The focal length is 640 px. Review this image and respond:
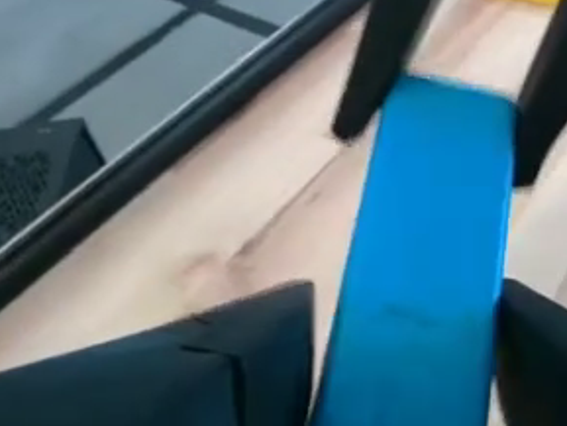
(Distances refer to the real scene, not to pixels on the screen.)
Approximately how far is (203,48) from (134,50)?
0.806ft

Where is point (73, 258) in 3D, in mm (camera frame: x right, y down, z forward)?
(-136, 29, 431)

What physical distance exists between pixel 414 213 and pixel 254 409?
0.158 feet

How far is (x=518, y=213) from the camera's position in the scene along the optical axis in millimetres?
387

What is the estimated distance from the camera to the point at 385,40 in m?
0.113

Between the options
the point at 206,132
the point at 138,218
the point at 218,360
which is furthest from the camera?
the point at 206,132

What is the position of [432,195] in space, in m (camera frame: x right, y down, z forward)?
(0.025, -0.003, 0.105)

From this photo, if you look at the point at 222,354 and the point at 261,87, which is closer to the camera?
the point at 222,354

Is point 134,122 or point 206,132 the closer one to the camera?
point 206,132

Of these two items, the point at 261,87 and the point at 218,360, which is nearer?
the point at 218,360

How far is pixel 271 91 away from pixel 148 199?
133 mm

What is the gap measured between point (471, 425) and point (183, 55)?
6.985ft

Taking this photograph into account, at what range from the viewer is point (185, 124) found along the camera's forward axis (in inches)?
18.85

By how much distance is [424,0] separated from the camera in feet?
0.362

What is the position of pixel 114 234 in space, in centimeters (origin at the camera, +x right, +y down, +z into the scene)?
(-11.2, 1.4, 43.9)

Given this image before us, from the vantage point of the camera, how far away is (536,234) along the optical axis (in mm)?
374

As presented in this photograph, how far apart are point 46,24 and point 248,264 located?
7.477ft

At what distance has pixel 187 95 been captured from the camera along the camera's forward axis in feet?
6.445

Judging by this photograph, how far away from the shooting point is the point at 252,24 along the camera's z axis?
2171 millimetres

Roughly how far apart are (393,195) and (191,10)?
2.329m

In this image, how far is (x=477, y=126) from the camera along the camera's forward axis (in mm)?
110

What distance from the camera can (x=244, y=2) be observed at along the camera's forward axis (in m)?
2.271

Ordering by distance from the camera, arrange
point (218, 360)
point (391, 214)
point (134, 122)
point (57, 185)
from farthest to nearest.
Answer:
1. point (134, 122)
2. point (57, 185)
3. point (391, 214)
4. point (218, 360)
